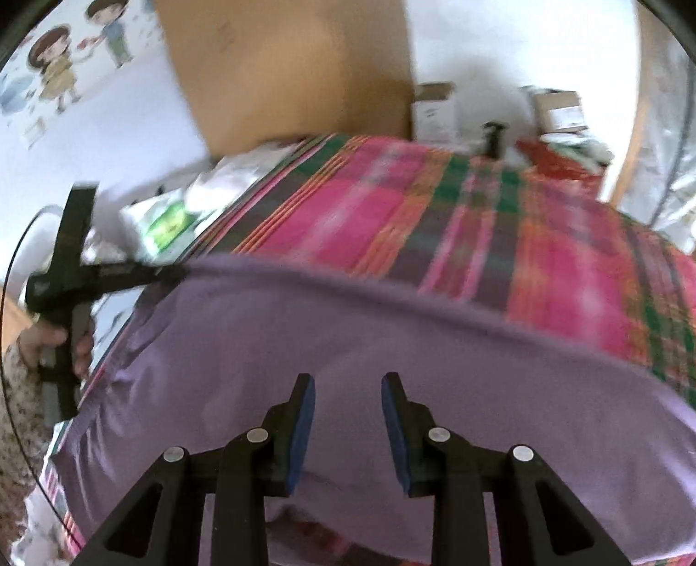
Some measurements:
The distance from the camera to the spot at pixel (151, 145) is 36 in.
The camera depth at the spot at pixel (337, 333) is 8 in.
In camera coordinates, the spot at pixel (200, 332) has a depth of 9 in.
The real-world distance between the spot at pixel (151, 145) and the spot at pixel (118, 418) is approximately 48 in.
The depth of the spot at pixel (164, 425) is 7 in.
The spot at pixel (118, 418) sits 7 in from the camera.
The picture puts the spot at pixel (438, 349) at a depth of 7 in.
